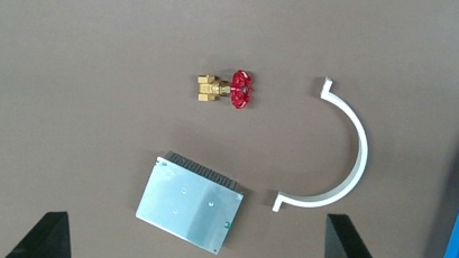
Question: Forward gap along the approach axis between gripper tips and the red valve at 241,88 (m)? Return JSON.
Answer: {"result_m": 0.411}

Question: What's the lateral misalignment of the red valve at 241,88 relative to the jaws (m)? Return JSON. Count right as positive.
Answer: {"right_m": 0.032}

